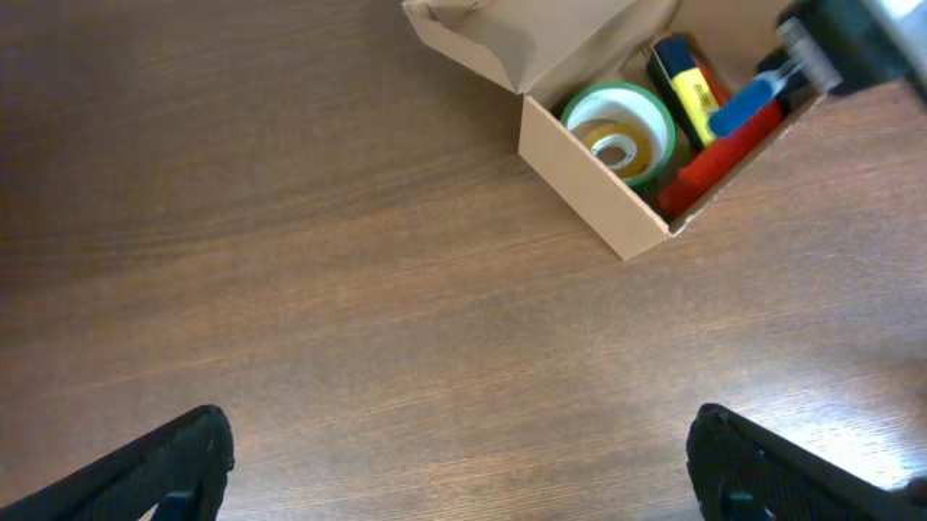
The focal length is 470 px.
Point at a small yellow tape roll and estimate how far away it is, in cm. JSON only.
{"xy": [619, 136], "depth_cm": 40.1}
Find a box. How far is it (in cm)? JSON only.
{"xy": [548, 45], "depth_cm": 32.9}
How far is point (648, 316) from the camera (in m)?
0.391
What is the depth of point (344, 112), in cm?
44.4
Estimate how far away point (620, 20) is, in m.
0.353
